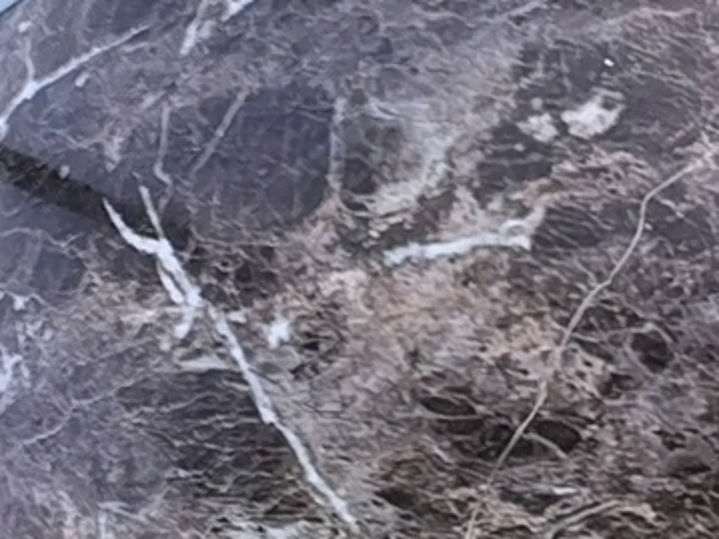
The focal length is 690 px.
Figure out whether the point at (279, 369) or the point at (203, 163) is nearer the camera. the point at (279, 369)
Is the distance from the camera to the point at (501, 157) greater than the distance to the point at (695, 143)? yes
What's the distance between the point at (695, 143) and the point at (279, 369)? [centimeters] 13.2 cm
